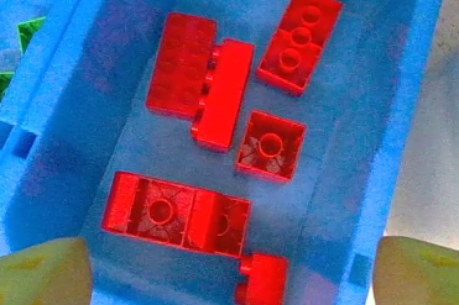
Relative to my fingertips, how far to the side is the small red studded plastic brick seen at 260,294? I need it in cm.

Looks like 1.7 cm right.

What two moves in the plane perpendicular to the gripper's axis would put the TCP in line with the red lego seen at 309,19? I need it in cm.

Move 5.2 cm right and 2.8 cm down.

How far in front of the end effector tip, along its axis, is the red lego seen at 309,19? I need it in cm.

Approximately 22.6 cm.

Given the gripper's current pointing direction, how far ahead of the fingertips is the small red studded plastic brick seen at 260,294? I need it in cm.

Close to 10.9 cm.

